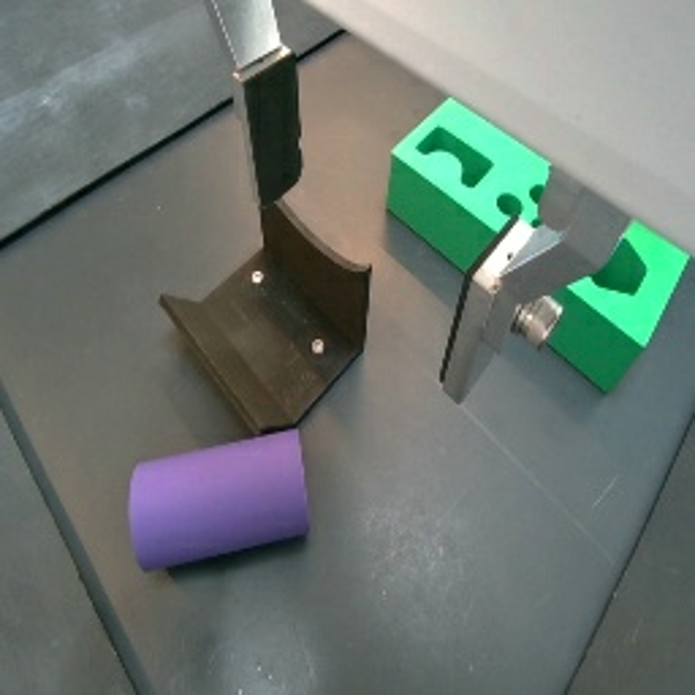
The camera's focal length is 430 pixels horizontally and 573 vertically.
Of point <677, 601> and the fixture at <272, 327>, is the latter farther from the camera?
Yes.
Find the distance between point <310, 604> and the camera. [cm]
Point <310, 604> sits about 26.3 centimetres away.
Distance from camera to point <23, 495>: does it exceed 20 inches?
No.
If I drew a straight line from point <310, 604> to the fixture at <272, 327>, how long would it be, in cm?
They're about 16.0 centimetres apart.
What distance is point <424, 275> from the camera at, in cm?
38.2 centimetres, roughly.
